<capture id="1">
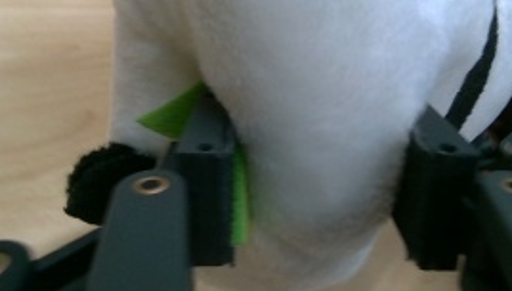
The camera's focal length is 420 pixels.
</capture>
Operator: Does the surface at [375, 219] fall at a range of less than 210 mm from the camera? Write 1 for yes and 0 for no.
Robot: 1
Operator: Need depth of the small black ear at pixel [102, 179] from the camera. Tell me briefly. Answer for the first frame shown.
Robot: Roughly 119 mm from the viewpoint.
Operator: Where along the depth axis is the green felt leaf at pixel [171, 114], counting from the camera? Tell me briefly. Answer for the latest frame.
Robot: Roughly 119 mm from the viewpoint.
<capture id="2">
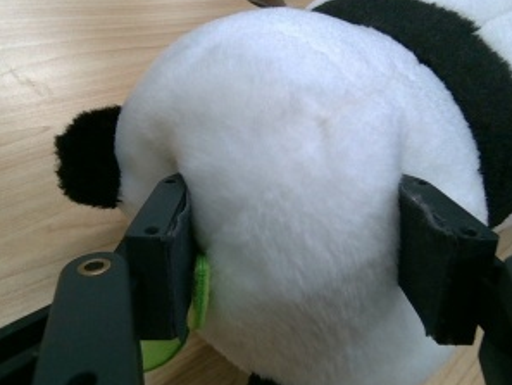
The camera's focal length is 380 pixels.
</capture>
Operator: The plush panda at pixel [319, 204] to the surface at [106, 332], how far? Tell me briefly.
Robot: Looks like 47 mm.
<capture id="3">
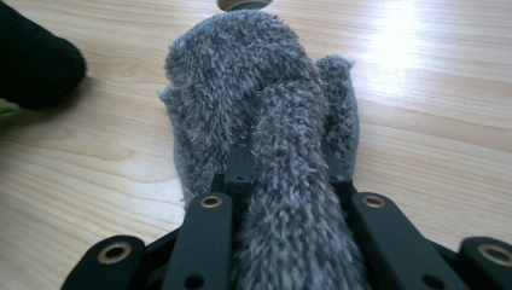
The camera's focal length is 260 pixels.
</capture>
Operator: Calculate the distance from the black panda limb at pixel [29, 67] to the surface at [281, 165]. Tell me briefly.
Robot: That's roughly 158 mm.
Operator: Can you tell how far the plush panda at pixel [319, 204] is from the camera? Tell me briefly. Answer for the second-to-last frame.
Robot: The depth is 80 mm.
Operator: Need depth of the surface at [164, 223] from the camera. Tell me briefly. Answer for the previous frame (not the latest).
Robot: That's 76 mm.
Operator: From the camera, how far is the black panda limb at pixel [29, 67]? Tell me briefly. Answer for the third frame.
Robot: Somewhere near 145 mm.
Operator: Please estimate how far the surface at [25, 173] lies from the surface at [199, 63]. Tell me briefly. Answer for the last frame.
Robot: Somewhere around 121 mm.
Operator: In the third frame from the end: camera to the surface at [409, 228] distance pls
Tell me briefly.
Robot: 88 mm.
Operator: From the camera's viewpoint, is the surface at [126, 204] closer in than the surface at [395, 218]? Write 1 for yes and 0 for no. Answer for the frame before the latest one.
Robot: 0
